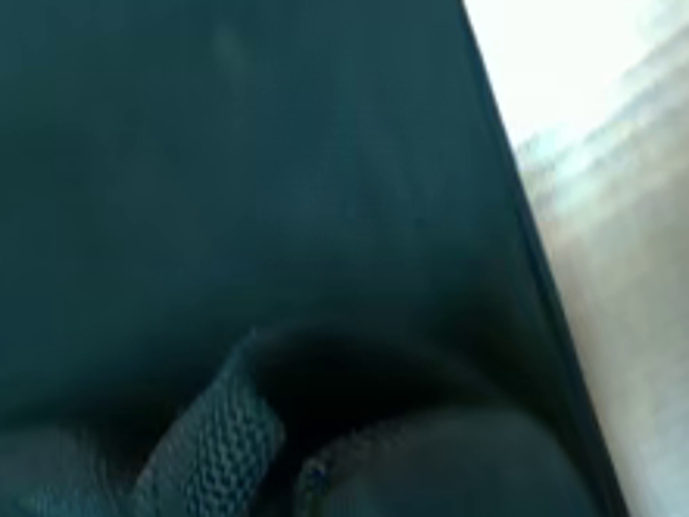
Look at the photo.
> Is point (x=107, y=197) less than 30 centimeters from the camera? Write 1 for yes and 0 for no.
1
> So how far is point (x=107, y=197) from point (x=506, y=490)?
8.5 centimeters
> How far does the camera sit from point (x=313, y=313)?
17.6 centimeters
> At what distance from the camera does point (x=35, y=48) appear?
17.6 centimeters
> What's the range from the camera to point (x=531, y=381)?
17.0 centimeters
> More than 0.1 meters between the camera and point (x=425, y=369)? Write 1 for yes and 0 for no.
1
